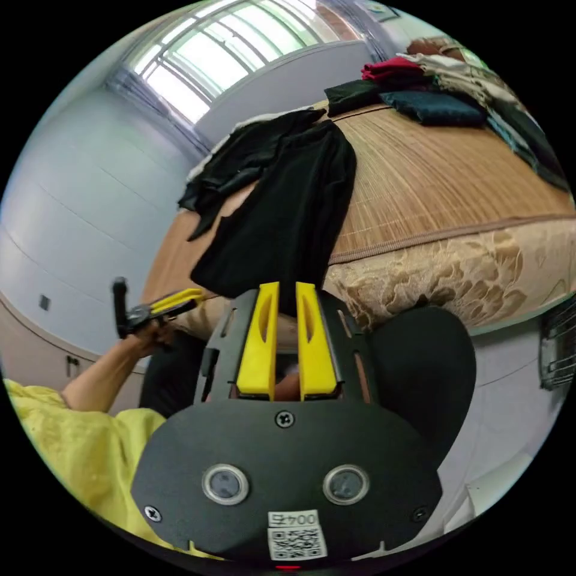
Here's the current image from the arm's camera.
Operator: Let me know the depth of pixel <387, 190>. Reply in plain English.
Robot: Pixel <387, 190> lies at roughly 25.3 centimetres from the camera.
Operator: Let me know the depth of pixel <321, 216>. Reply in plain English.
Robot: Pixel <321, 216> lies at roughly 26.7 centimetres from the camera.
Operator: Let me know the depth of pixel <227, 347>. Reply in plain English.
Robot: Pixel <227, 347> lies at roughly 7.4 centimetres from the camera.
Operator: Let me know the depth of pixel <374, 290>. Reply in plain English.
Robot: Pixel <374, 290> lies at roughly 22.1 centimetres from the camera.
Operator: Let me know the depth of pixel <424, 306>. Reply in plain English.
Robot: Pixel <424, 306> lies at roughly 18.4 centimetres from the camera.
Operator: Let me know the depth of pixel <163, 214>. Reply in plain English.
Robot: Pixel <163, 214> lies at roughly 151.1 centimetres from the camera.
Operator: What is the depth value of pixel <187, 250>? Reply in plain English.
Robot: Pixel <187, 250> sits 67.7 centimetres from the camera.
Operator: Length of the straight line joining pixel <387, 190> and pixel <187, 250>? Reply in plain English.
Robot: distance from pixel <387, 190> to pixel <187, 250> is roughly 78.3 centimetres
